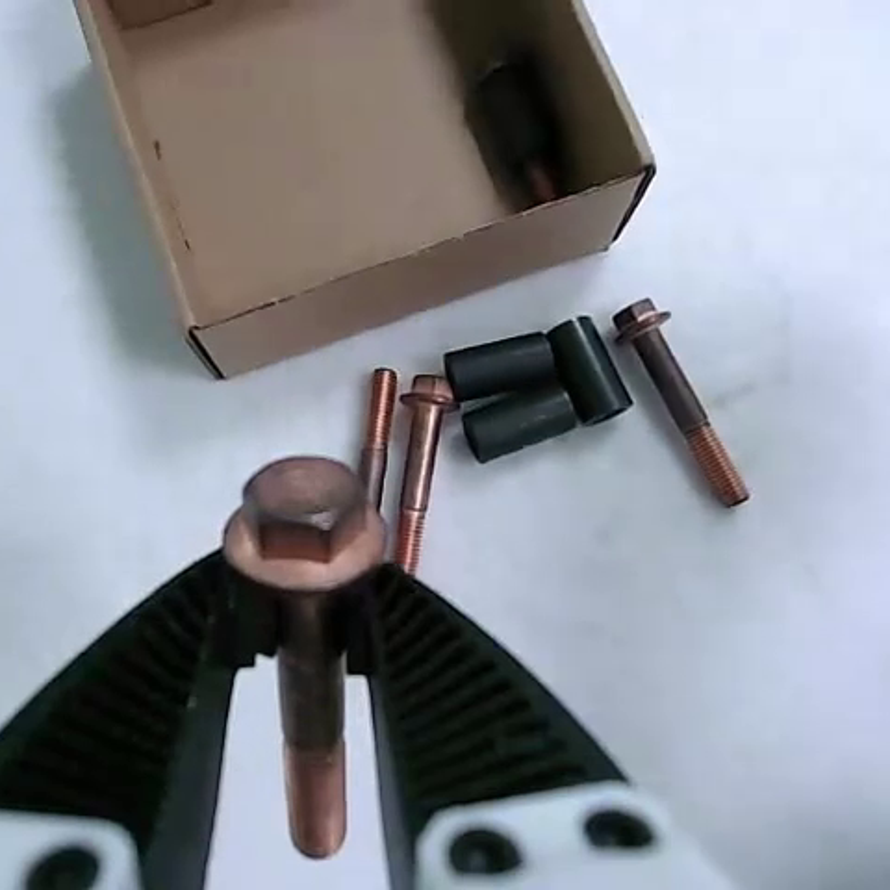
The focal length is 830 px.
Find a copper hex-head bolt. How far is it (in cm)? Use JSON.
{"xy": [638, 323], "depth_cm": 29.4}
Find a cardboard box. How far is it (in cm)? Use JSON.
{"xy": [327, 203], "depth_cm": 32.7}
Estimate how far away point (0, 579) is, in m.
0.29
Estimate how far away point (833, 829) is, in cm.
25.6
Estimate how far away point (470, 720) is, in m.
0.09
